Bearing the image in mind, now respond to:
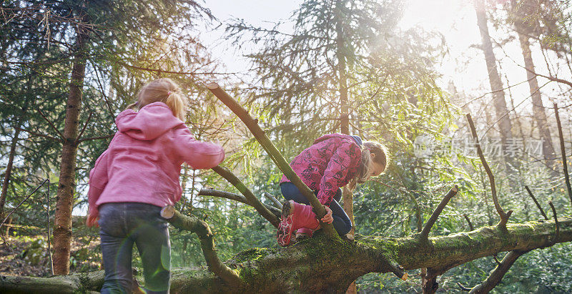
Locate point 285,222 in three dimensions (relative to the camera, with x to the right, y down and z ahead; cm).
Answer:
(0, 58, 268)

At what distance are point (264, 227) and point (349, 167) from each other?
342 inches

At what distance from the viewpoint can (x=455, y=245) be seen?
11.8 feet

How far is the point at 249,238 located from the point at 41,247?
17.4 ft

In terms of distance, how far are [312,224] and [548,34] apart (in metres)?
4.78

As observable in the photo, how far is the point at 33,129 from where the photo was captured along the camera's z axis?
239 inches

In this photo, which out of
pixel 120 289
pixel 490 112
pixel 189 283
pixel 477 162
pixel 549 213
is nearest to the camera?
pixel 120 289

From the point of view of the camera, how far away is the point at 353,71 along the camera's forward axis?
17.6ft

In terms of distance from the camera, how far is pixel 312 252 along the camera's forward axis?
270 cm

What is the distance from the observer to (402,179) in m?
6.04

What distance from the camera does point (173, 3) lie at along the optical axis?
5.19 metres

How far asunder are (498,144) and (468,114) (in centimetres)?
1215

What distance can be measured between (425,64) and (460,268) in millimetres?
5655

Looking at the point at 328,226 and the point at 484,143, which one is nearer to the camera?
the point at 328,226

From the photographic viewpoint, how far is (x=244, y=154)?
5.59 meters

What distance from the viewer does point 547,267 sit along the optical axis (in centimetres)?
714

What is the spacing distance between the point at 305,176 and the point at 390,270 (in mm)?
1026

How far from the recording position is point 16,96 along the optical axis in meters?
5.31

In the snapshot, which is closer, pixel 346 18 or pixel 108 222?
pixel 108 222

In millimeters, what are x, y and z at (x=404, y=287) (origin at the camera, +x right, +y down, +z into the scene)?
(2769, 3279, 8203)

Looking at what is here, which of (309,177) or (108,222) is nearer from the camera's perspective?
(108,222)

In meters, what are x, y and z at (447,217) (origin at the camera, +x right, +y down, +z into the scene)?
(2.60, 1.14, 5.66)

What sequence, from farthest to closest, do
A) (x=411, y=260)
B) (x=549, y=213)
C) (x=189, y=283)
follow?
(x=549, y=213) → (x=411, y=260) → (x=189, y=283)
